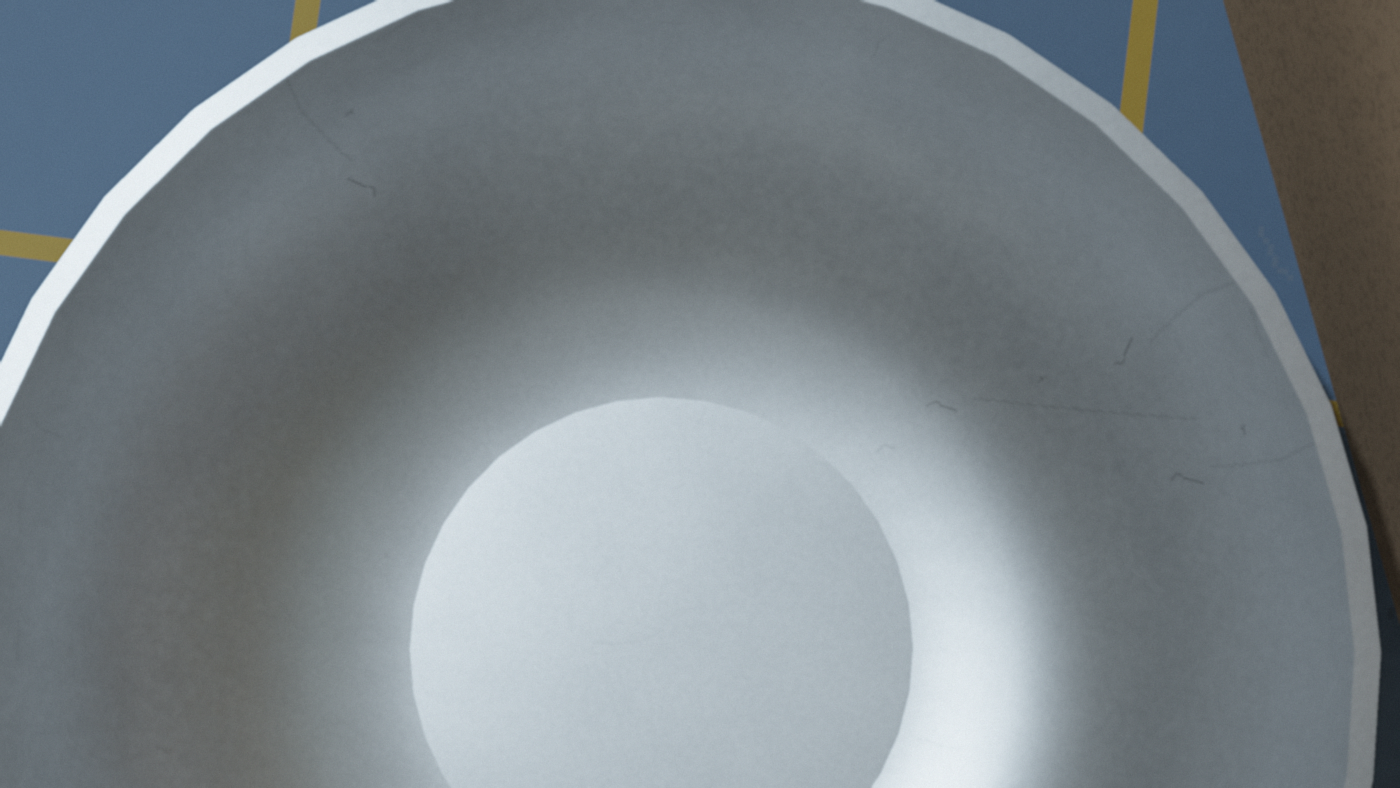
The depth of the point at (1267, 593) is 31.7 cm.
Relative to the camera, the point at (517, 179) sits at a depth of 33.6 cm.
The z-distance from the camera to the point at (581, 36) is 32.0 cm.
The depth at the point at (284, 445) is 33.9 cm.
